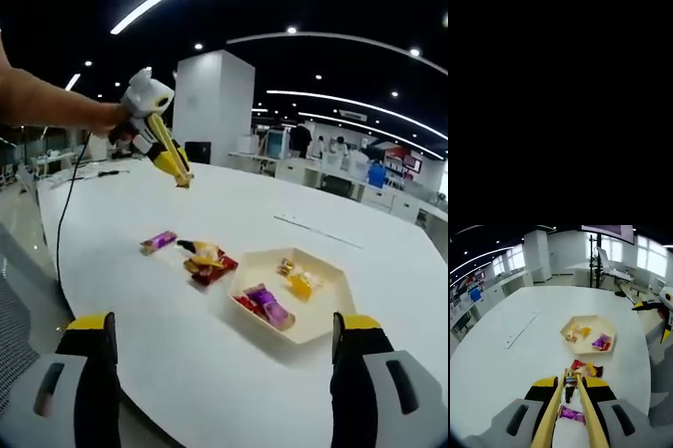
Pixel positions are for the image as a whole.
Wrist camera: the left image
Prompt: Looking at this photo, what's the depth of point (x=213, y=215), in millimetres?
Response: 587mm

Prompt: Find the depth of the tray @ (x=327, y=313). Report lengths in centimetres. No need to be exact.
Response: 26cm

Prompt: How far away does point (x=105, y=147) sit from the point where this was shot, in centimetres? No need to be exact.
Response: 496cm

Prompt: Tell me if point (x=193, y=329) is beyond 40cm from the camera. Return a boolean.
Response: False

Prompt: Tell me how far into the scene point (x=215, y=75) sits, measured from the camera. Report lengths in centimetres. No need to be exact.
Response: 241cm

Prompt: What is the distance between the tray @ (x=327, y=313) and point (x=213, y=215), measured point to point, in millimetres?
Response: 418mm

